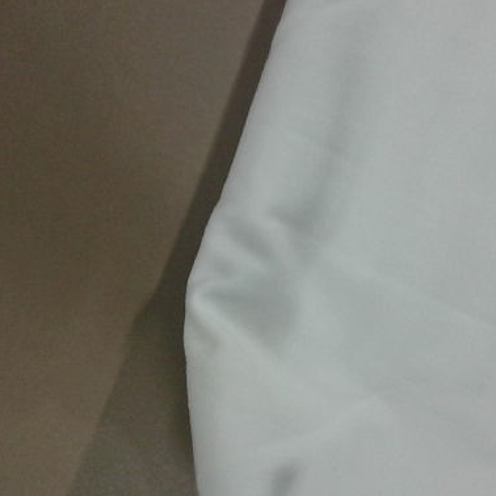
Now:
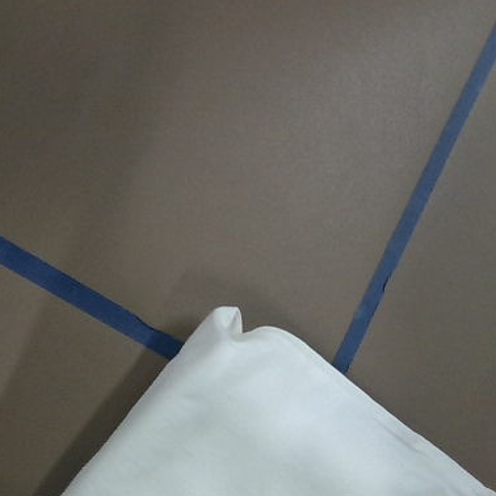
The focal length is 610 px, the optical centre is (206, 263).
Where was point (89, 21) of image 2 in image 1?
out of view
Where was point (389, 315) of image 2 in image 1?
out of view
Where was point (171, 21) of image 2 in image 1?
out of view
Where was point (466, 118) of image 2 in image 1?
out of view
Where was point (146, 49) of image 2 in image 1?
out of view
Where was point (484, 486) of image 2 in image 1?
out of view
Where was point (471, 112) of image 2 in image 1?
out of view
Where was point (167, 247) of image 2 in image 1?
out of view
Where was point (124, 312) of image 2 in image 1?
out of view
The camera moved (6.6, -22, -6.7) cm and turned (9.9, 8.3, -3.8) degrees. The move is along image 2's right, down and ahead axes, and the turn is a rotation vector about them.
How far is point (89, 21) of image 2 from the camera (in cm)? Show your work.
Same point in image 1: out of view, so can't triangulate
Estimated depth: about 26.5 cm
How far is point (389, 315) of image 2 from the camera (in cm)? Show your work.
Same point in image 1: out of view, so can't triangulate
Estimated depth: about 31.1 cm
